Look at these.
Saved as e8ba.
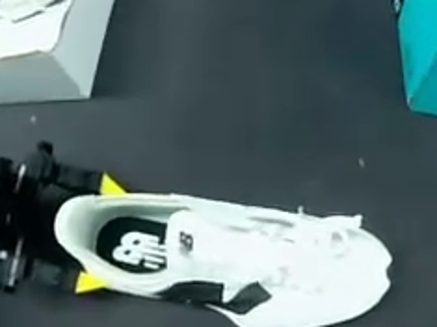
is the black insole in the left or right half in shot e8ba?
left
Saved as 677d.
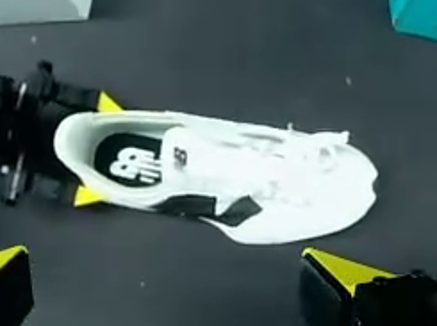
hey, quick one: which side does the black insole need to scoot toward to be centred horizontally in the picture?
right
